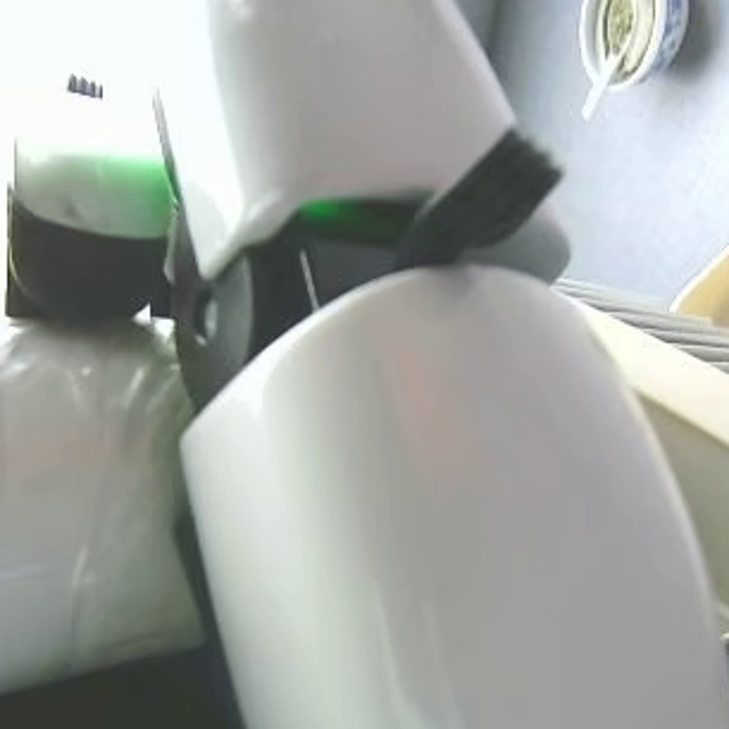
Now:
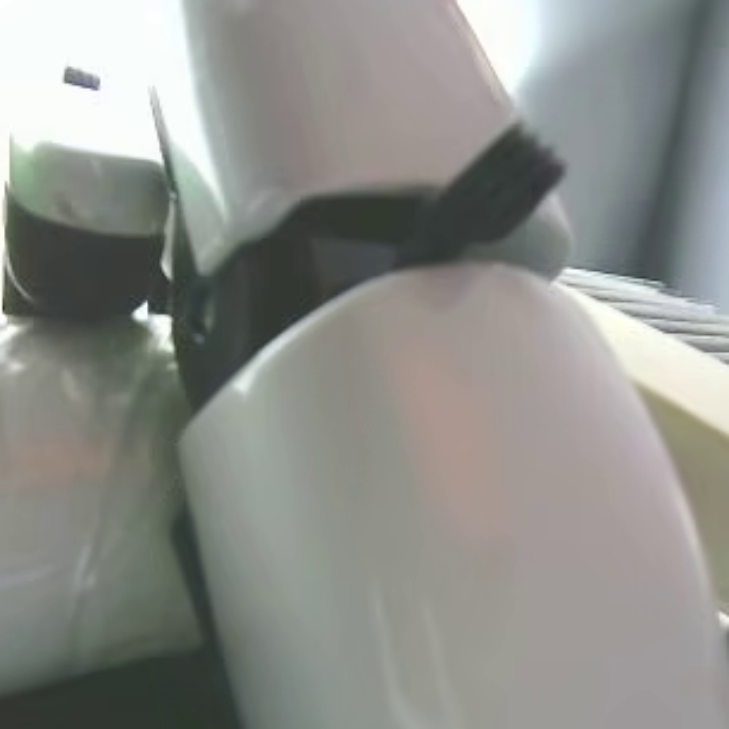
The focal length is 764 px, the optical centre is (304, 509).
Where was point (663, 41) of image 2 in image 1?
out of view
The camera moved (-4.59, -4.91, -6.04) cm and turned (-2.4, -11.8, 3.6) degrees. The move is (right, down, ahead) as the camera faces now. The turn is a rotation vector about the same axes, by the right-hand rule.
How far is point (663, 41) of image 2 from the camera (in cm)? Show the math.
In image 1: out of view, so can't triangulate
Estimated depth ≈ 33.6 cm
